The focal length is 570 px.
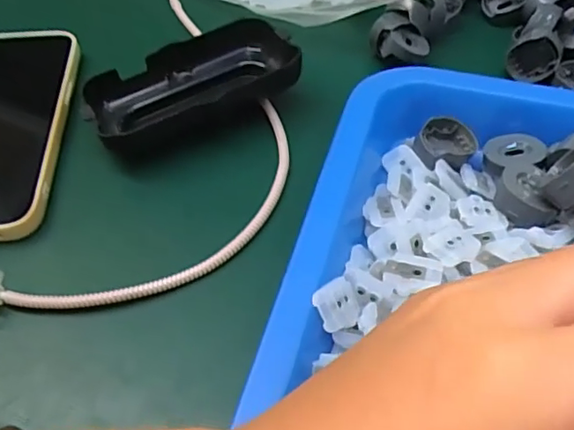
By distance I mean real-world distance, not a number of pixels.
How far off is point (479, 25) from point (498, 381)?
0.32 metres

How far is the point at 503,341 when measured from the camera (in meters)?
0.11

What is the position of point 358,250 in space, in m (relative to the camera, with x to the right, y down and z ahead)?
(0.030, 0.015, 0.237)

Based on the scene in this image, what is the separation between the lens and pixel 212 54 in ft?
1.03

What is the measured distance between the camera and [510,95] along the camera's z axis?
0.919 feet

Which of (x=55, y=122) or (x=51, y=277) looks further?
(x=55, y=122)

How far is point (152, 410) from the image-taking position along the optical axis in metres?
0.21

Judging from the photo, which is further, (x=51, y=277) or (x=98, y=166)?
(x=98, y=166)

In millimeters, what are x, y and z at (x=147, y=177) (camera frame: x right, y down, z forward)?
(-69, -19, 281)

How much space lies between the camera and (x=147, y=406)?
0.21 metres

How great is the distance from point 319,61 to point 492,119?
10.9 cm

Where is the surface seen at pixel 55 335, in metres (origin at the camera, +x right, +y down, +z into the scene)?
(-0.090, 0.047, 0.222)

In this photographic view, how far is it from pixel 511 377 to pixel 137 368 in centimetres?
15.0

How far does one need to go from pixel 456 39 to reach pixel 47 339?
0.30 metres

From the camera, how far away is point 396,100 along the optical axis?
275 millimetres

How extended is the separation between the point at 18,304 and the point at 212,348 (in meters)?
0.08

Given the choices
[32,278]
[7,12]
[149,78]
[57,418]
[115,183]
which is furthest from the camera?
[7,12]

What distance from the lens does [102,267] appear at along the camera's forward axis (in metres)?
0.26

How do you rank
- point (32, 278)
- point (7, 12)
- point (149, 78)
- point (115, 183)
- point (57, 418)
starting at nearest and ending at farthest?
point (57, 418)
point (32, 278)
point (115, 183)
point (149, 78)
point (7, 12)

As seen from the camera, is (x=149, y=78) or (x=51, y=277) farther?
(x=149, y=78)

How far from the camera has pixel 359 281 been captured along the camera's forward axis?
0.701 feet

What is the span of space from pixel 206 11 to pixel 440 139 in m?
0.18

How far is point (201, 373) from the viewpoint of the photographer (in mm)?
220
